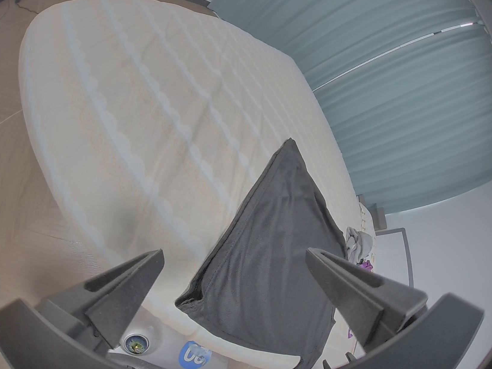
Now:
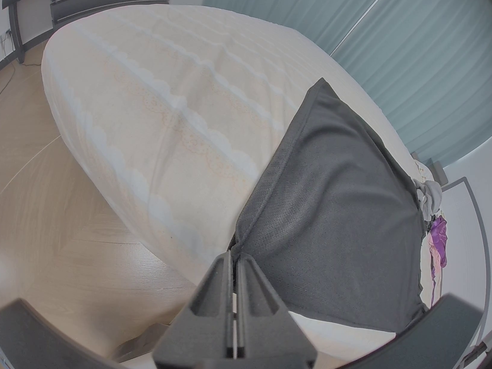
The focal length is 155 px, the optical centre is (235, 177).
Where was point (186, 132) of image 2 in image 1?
[154, 220]
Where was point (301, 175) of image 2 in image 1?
[237, 252]
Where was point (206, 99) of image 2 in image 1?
[174, 180]
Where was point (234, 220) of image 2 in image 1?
[182, 288]
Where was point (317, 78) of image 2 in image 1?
[287, 137]
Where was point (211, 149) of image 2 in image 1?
[172, 236]
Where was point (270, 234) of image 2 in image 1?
[204, 297]
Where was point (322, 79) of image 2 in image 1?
[290, 139]
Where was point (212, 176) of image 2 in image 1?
[170, 258]
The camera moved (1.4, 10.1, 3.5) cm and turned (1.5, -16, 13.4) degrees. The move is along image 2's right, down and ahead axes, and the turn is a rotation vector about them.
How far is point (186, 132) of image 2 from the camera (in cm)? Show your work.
In image 1: (154, 220)
Lens distortion: too large to triangulate
Depth ≈ 12.6 cm
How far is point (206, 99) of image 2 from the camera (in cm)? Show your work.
In image 1: (174, 180)
Lens distortion: too large to triangulate
Depth ≈ 15.0 cm
